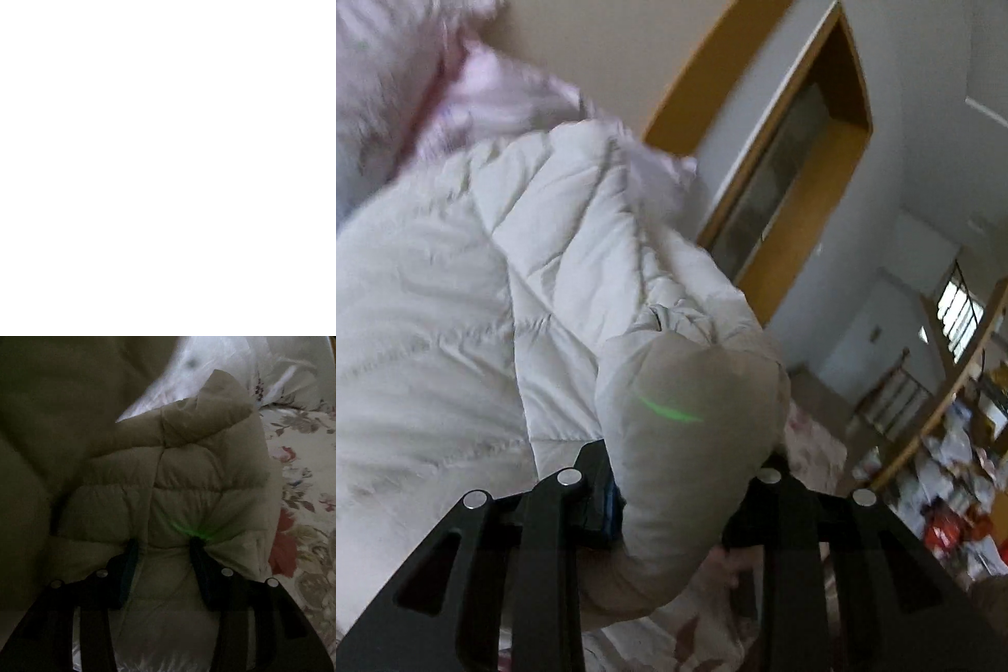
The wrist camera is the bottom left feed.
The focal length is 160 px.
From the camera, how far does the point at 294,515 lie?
11.6 centimetres

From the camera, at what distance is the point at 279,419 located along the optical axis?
21.0 centimetres

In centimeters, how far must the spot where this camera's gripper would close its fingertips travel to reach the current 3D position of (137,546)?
3.1

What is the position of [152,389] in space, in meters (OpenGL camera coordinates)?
(-0.026, 0.209, -0.233)

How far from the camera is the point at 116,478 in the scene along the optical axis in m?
0.111

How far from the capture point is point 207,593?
0.224 feet

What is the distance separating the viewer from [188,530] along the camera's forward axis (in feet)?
0.357

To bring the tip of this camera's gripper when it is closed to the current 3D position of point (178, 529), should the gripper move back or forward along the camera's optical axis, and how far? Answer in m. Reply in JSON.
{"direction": "back", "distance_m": 0.021}

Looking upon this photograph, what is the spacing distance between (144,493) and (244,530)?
0.239ft

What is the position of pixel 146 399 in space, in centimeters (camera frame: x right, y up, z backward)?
(-3.9, 19.7, -25.0)

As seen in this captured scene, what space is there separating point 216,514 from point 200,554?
0.029 m

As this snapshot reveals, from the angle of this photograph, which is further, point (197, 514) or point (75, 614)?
point (197, 514)

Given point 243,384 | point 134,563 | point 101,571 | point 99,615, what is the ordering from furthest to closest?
point 243,384, point 134,563, point 101,571, point 99,615

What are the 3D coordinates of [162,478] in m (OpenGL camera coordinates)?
(-0.004, 0.018, -0.111)

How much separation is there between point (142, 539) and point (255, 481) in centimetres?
9.0

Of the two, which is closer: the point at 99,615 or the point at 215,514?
the point at 99,615

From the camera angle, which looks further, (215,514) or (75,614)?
(215,514)

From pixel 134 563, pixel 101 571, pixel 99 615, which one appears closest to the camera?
pixel 99 615

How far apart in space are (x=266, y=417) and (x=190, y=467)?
0.249 m

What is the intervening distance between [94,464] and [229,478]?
100mm

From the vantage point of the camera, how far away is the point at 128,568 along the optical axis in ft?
0.283

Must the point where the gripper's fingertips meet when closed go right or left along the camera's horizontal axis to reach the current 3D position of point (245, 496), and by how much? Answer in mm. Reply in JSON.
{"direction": "right", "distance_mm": 55}

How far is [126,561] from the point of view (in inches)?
3.41

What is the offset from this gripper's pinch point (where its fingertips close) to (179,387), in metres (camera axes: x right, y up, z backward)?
(0.023, 0.242, -0.095)

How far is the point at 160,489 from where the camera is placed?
0.112 metres

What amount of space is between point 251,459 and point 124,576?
0.110 m

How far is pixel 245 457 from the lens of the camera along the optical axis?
98mm
